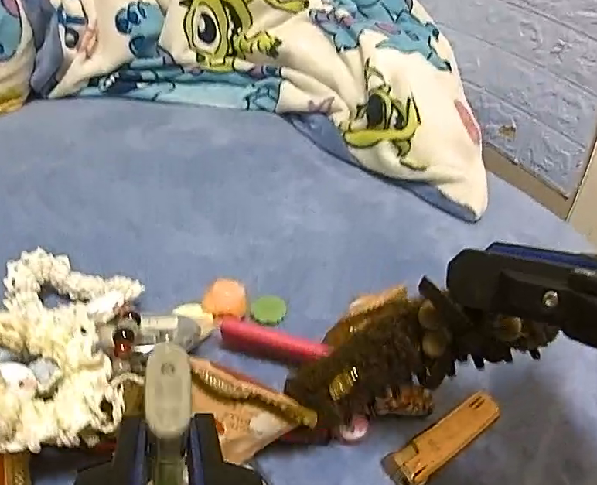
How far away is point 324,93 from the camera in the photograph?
531 millimetres

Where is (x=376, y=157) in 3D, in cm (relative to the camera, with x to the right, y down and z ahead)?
(7.7, -8.1, 44.6)

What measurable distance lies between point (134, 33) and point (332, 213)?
40.1 cm

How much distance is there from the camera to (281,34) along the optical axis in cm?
59.6

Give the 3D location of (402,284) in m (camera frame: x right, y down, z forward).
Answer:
(0.073, 0.027, 0.324)

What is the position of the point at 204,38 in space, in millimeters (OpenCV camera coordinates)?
(-116, -291, 620)

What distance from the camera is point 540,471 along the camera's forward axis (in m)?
0.213

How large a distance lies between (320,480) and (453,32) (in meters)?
0.755

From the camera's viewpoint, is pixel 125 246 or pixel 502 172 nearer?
pixel 125 246

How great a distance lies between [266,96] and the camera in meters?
0.576

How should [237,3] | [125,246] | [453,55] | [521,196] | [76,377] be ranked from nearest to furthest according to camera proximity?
[76,377] < [125,246] < [521,196] < [237,3] < [453,55]

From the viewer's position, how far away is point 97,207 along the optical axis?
0.333 metres

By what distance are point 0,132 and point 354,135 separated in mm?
377

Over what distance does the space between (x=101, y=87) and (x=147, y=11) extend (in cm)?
14.1

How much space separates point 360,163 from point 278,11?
296mm

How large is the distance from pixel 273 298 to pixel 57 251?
0.143 m

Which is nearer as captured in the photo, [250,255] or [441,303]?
[441,303]

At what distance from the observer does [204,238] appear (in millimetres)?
323

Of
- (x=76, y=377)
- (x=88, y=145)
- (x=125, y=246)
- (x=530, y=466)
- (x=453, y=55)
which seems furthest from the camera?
(x=453, y=55)

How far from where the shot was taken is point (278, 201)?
0.388 m

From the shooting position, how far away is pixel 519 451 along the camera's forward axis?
8.74 inches

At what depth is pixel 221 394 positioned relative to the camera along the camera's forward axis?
0.163m

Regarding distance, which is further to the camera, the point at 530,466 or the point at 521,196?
the point at 521,196
